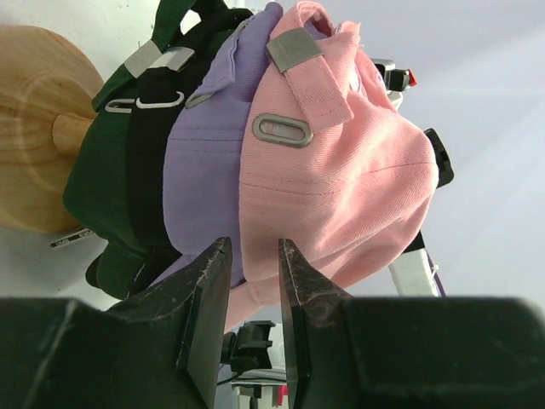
Point (289, 298) appears at a camera distance of 8 centimeters.
Measured from the camera, the farther of point (155, 199) and point (362, 82) is point (362, 82).
Measured from the camera, point (239, 83) is 15 centimeters away.
Depth comparison of point (340, 282) and point (407, 250): the farther is point (407, 250).
Between point (123, 87) and point (239, 83), the distance is 8 centimeters.
The estimated depth of point (123, 87) from the camera is 19 centimeters.
The vector from point (155, 199) to point (340, 282) has a length of 12 centimeters.
